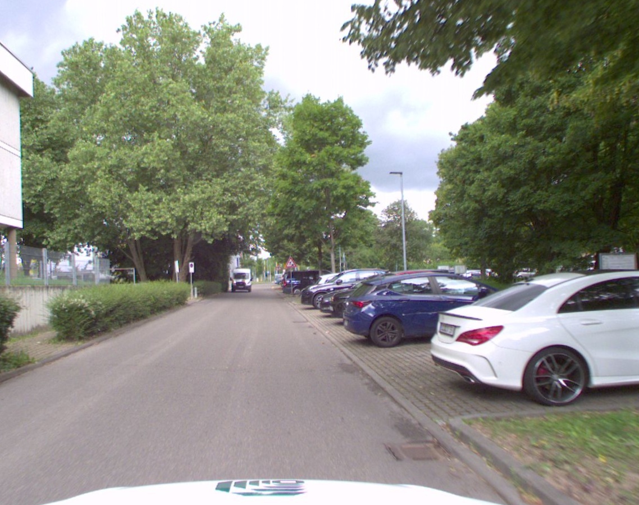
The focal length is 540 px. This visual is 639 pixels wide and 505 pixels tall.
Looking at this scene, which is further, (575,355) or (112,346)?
(112,346)

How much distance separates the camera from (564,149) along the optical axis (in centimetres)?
2279

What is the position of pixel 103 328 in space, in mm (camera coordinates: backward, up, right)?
(-13654, -1970, -5726)

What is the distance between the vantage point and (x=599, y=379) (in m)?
6.35

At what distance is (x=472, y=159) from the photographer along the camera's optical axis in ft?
101

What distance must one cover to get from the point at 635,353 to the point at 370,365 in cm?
392

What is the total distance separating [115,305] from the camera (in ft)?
47.5

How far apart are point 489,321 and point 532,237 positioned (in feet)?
84.0

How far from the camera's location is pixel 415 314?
11.4m

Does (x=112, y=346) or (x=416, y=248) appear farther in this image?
(x=416, y=248)

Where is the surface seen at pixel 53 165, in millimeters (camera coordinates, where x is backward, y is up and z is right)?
(-39730, 6546, -20476)

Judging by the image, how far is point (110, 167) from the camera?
38.6m

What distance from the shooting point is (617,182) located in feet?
84.2

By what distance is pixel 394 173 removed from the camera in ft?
87.3

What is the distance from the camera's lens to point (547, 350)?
6242mm

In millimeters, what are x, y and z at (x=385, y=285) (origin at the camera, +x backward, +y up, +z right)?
(-11591, -685, 1291)

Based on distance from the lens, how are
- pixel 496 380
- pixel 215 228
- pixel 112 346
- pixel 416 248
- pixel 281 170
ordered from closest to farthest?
pixel 496 380
pixel 112 346
pixel 281 170
pixel 215 228
pixel 416 248

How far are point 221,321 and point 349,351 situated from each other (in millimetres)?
9517

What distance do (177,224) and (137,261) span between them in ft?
38.6

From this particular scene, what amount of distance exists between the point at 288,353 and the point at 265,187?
26536mm

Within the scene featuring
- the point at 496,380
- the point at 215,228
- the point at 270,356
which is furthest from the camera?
the point at 215,228

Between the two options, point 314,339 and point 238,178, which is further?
point 238,178

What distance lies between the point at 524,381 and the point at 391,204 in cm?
4799
